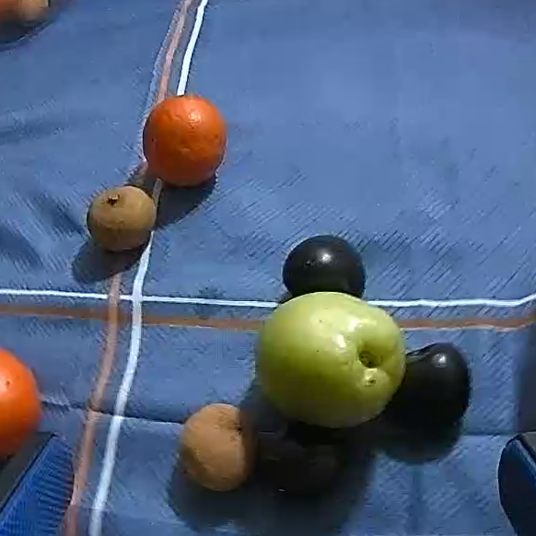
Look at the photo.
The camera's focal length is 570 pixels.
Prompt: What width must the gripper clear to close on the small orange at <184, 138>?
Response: Roughly 3.2 centimeters.

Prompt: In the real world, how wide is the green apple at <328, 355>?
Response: Roughly 3.9 centimeters.

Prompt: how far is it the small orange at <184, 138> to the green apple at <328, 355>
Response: Roughly 10.7 centimeters.

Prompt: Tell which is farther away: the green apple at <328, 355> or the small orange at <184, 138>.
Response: The small orange.

